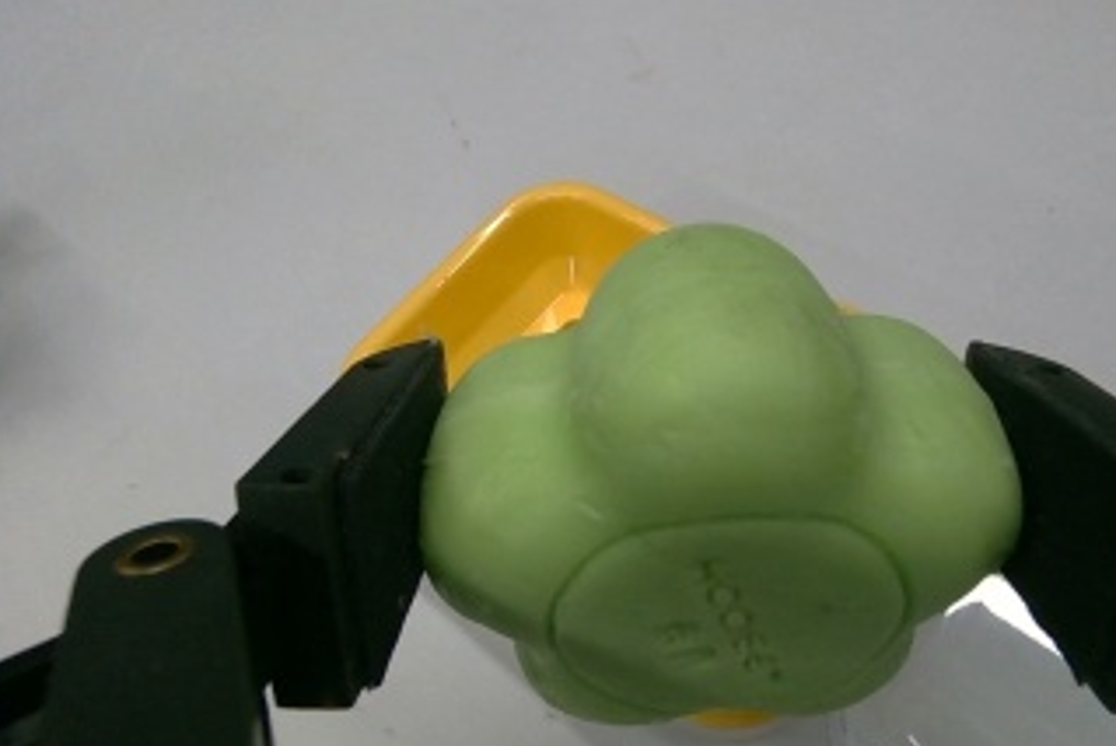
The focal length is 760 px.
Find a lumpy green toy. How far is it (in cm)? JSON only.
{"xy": [722, 478], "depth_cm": 6.4}
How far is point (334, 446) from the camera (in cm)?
7.1
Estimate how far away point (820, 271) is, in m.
0.23
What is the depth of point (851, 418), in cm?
6.8
